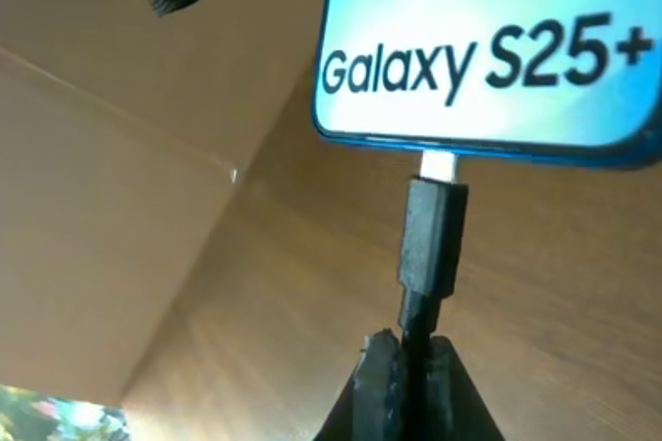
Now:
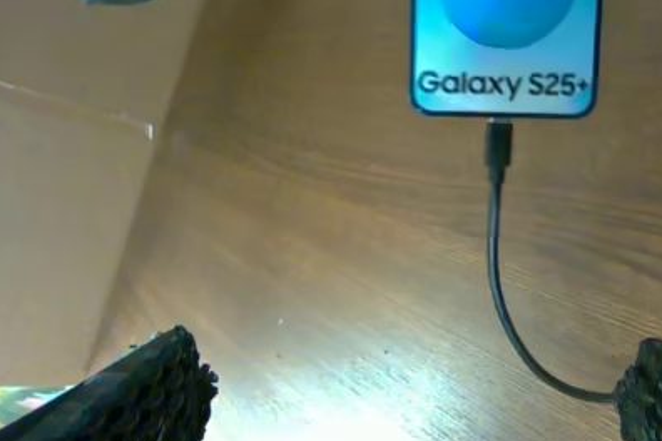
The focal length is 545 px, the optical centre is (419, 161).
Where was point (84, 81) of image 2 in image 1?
[188, 118]
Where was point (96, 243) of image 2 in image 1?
[160, 269]
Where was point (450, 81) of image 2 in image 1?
moved
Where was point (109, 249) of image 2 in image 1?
[170, 278]
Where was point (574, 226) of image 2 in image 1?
out of view
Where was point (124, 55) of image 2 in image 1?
[227, 101]
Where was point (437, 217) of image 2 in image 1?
[518, 327]
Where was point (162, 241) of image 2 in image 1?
[225, 282]
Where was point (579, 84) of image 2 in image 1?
moved
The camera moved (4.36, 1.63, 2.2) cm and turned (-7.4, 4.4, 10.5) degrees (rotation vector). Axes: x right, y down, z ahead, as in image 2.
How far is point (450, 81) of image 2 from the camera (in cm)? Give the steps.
Match in image 1: it moved, so can't triangulate
Depth ≈ 21.8 cm
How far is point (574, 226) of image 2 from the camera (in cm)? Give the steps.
Match in image 1: out of view, so can't triangulate
Depth ≈ 30.1 cm
